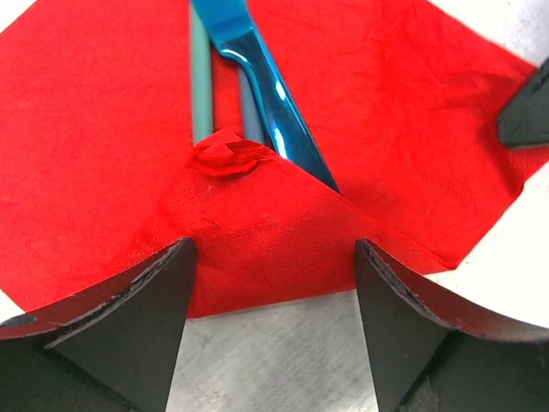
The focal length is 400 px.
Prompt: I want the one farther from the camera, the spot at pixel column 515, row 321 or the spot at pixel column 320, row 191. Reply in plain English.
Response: The spot at pixel column 320, row 191 is further.

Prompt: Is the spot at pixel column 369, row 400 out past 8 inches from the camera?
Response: no

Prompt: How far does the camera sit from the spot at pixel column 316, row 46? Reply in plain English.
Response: Somewhere near 6.8 inches.

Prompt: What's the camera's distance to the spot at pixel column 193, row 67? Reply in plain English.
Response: 6.4 inches, roughly.

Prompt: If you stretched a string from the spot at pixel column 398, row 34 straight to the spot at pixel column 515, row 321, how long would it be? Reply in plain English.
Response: 5.7 inches

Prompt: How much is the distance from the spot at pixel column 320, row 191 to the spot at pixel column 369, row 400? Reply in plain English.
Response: Somewhere around 3.3 inches.

